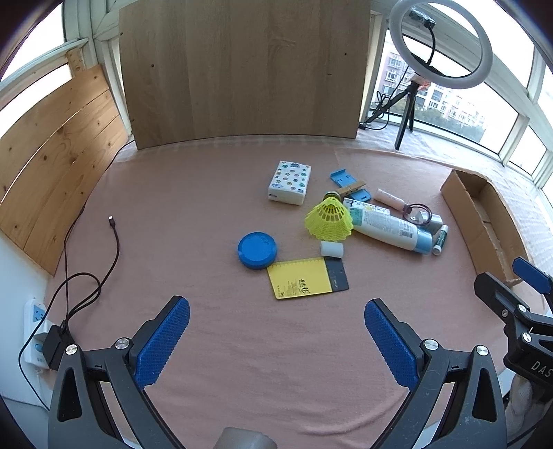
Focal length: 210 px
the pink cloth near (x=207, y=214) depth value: 31 cm
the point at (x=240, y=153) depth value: 40 cm
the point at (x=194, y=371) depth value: 19 cm
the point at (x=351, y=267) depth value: 27 cm
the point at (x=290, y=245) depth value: 28 cm
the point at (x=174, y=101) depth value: 36 cm
